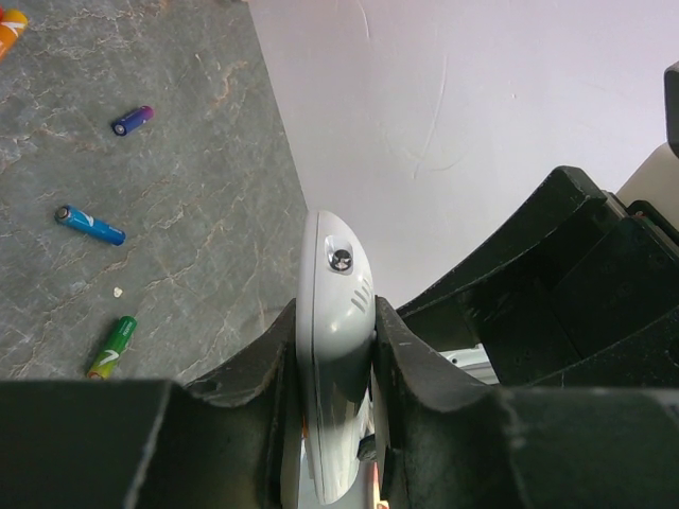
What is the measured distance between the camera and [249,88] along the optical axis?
56.4cm

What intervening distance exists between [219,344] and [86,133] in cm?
19.6

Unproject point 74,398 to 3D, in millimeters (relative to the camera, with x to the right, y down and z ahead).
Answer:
(-22, 11, 33)

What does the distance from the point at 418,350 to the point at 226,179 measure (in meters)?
0.387

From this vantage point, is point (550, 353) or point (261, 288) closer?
point (550, 353)

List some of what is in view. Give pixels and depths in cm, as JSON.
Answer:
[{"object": "remote control", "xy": [331, 265], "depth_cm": 10.0}]

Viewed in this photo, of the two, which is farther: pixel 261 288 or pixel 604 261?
pixel 261 288

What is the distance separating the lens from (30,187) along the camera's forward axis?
0.221 metres

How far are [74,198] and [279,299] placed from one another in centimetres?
29.6

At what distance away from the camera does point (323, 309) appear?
9.3 cm

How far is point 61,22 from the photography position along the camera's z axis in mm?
265

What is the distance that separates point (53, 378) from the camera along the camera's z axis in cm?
21.3

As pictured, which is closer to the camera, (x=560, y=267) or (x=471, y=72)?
(x=560, y=267)

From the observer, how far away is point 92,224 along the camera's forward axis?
24.6 cm

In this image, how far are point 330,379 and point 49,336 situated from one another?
194mm

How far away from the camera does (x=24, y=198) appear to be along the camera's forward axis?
21.7cm

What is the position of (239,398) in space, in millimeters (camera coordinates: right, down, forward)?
(-17, 23, 68)

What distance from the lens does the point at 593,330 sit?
0.503 ft
